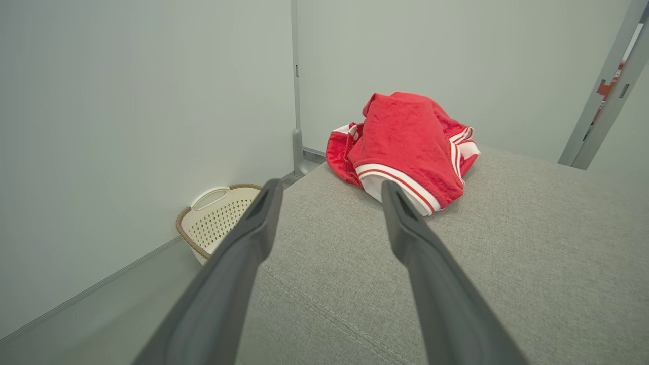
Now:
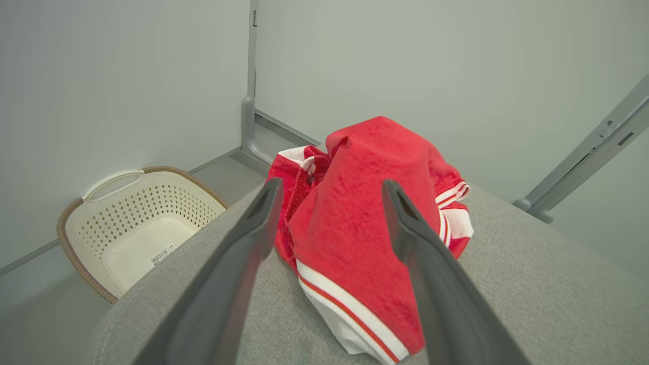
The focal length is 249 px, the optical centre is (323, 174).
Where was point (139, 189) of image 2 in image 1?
[228, 202]
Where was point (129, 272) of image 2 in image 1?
hidden
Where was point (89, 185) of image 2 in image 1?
[192, 198]
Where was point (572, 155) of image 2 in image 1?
[584, 118]
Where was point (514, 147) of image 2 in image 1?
[529, 124]
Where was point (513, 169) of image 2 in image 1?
[536, 144]
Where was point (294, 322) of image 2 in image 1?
[361, 205]
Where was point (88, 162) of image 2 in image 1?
[196, 178]
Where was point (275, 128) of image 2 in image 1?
[318, 158]
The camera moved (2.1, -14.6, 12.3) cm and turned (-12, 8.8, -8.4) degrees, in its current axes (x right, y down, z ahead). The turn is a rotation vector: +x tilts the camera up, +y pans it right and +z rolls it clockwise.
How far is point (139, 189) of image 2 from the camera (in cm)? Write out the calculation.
Same point in image 1: (228, 202)
Lens distortion: small
Corrected for the turn = (228, 202) rotated by (12, -8.8, 8.4) degrees = (181, 132)
Shift in y = 132 - 189 = -57 px
Pixels from centre = 132 - 174 = -42 px
Depth = (focal length × move down - pixels from centre × move ahead) / shift = (249 × (-14.6) - (-42) × 12.3) / (-57) = (-3635.4 - (-516.6)) / (-57) = -3118.8 / (-57) = 54.7 cm
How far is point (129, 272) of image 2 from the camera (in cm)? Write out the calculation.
Same point in image 1: hidden, so can't triangulate
Depth ≈ 52.2 cm
